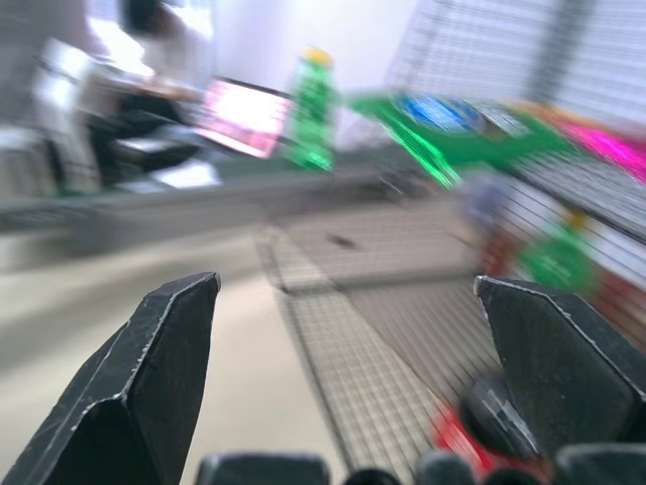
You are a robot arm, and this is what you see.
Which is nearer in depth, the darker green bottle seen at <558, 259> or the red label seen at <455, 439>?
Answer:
The red label.
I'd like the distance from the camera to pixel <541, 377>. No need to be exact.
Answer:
8 centimeters.
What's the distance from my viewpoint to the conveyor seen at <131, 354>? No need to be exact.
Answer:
6 centimeters.
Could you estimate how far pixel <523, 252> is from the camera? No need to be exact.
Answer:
35 centimeters.
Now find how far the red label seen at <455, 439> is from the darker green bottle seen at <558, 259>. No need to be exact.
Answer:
19 centimeters.
